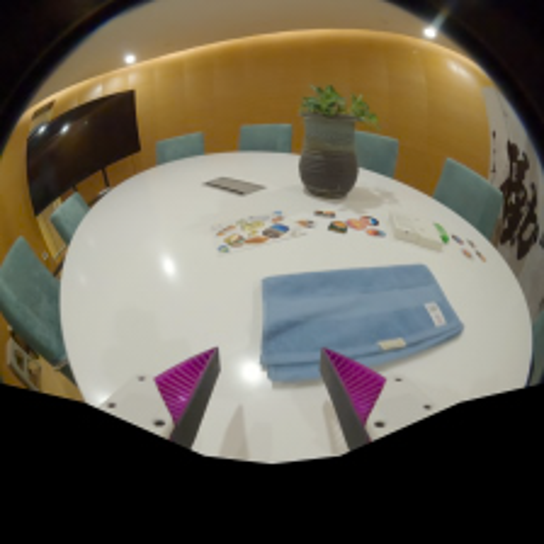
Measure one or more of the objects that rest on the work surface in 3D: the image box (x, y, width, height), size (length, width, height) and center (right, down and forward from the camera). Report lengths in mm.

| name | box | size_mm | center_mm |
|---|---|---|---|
| blue towel | [262, 265, 202, 116] | [339, 173, 25] | [154, 61, 297] |

